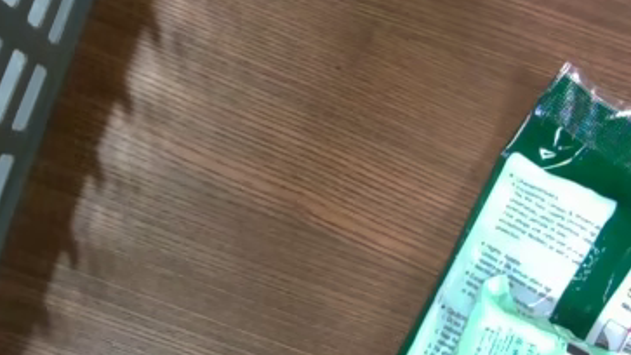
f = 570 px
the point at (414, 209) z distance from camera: 0.269 m
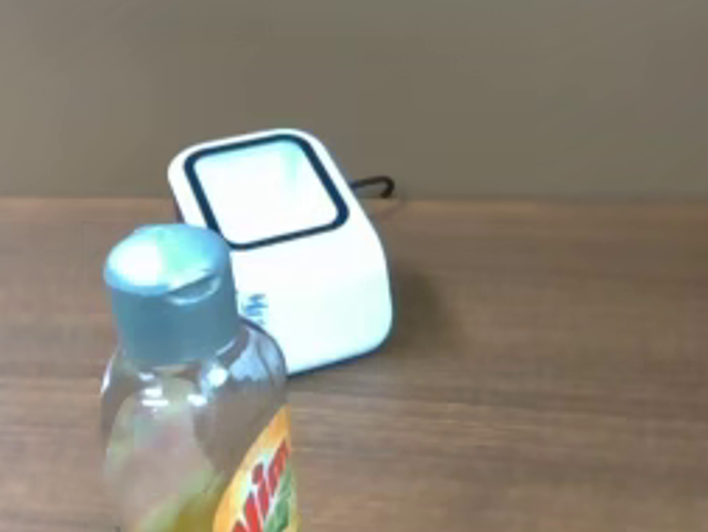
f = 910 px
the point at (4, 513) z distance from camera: 0.385 m
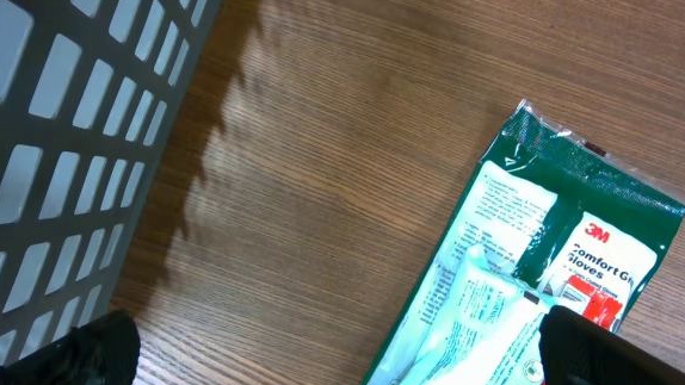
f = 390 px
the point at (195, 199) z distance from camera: 0.267 m
